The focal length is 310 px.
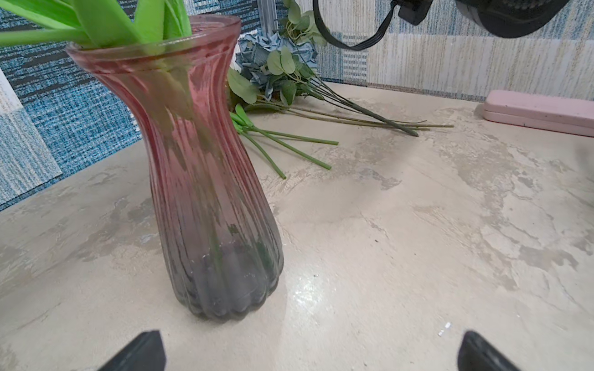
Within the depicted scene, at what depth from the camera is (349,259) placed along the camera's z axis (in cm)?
31.7

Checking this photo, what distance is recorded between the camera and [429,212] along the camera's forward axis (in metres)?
0.36

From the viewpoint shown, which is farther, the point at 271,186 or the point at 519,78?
the point at 519,78

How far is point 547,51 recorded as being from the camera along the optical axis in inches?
20.74

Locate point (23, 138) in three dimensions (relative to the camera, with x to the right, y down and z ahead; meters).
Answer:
(-0.423, -0.069, 0.488)

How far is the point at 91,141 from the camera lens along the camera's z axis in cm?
56.7

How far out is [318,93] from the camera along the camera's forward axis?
2.068 ft

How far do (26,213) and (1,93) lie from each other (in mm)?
171

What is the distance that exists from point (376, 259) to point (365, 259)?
0.036 feet

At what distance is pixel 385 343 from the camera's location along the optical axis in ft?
0.81

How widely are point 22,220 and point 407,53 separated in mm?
737

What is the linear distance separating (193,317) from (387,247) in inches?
7.81

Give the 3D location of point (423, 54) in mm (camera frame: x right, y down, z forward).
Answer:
(277, -270, 651)

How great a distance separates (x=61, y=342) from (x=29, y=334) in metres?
0.04

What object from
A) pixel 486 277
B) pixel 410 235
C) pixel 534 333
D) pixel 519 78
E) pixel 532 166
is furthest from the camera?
pixel 519 78

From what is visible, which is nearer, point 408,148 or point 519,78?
point 408,148

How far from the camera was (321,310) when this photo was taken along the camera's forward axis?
0.28m

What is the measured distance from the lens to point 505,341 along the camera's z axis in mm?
238

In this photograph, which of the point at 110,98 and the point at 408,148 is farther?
the point at 110,98

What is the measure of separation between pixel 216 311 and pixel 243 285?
1.27 inches

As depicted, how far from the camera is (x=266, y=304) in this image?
0.942 feet

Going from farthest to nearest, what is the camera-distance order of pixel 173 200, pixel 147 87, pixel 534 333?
pixel 534 333 > pixel 173 200 > pixel 147 87

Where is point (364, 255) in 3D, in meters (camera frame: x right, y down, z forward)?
(0.070, 0.067, 0.319)
